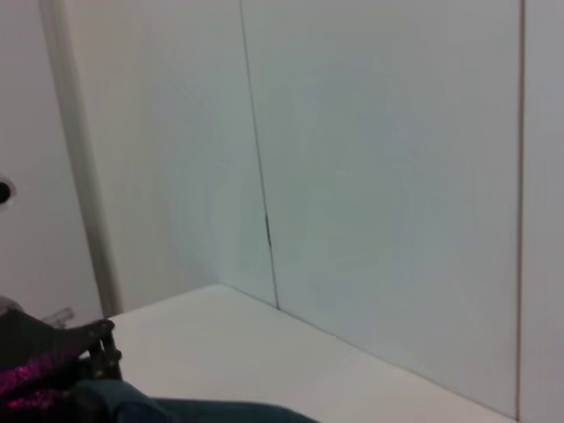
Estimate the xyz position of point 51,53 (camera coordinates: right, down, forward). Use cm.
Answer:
(-53.3, -36.1, 121.4)

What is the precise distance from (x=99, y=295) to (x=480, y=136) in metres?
1.165

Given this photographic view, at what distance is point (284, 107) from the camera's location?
0.656 m

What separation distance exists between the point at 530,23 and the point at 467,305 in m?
0.257

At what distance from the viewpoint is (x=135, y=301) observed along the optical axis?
4.175 feet

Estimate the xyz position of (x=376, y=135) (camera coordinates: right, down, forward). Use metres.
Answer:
(0.091, -0.080, 0.548)

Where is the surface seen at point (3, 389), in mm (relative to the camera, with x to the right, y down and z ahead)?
(-159, 98, 299)

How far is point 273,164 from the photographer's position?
704 mm

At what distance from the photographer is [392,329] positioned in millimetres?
606

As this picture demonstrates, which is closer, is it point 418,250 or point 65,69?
point 418,250

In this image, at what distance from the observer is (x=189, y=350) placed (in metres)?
0.700

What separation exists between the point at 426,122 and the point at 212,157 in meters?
0.408

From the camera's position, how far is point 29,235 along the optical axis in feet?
4.177

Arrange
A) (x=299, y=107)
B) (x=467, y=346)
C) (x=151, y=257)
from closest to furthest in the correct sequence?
(x=467, y=346) → (x=299, y=107) → (x=151, y=257)

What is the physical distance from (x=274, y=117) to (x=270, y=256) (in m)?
0.206

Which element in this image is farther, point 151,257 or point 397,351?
point 151,257

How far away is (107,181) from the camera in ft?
3.957

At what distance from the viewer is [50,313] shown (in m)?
1.329

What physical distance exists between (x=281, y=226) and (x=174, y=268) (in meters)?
0.393

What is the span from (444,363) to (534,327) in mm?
122

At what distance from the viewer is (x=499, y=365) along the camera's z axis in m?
0.504

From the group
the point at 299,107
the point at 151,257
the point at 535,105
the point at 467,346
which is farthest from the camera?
the point at 151,257

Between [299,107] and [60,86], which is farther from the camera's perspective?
[60,86]
